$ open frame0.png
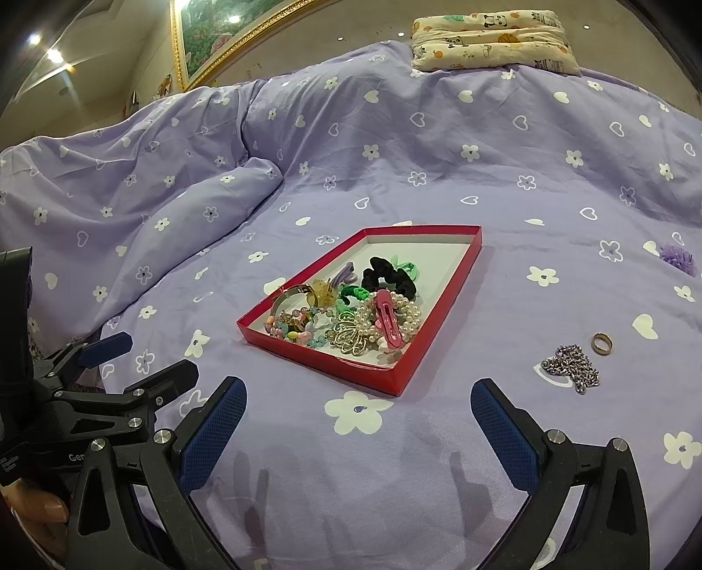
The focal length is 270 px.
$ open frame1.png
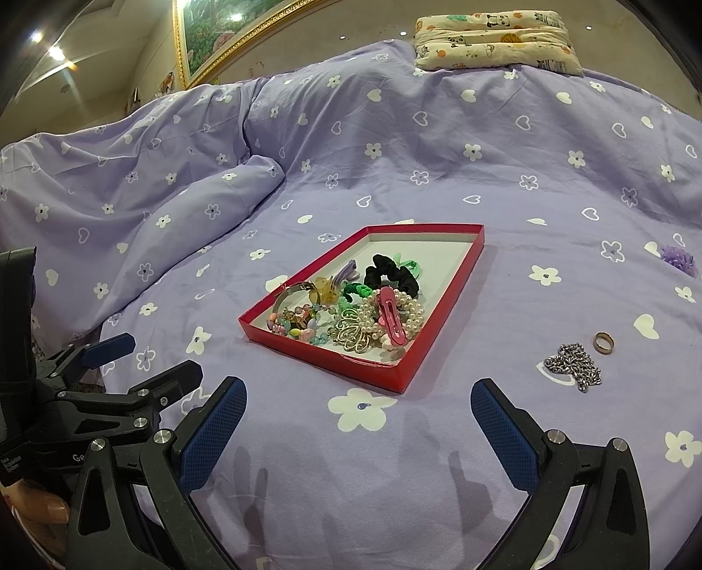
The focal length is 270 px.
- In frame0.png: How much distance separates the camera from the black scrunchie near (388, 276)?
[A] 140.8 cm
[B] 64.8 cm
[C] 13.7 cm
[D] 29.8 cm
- D
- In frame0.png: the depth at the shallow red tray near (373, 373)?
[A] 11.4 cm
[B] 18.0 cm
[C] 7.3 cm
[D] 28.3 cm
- B
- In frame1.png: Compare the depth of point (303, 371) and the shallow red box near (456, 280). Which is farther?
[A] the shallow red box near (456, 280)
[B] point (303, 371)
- A
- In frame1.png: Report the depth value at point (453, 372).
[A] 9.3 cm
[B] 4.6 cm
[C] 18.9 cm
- C
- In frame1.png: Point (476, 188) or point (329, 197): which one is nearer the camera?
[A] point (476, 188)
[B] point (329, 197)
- A
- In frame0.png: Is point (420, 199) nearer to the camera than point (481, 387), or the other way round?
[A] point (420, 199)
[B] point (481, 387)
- B
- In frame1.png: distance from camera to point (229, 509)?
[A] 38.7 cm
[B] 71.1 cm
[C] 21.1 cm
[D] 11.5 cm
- D
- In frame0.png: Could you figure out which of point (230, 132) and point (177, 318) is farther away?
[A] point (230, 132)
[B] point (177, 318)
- A
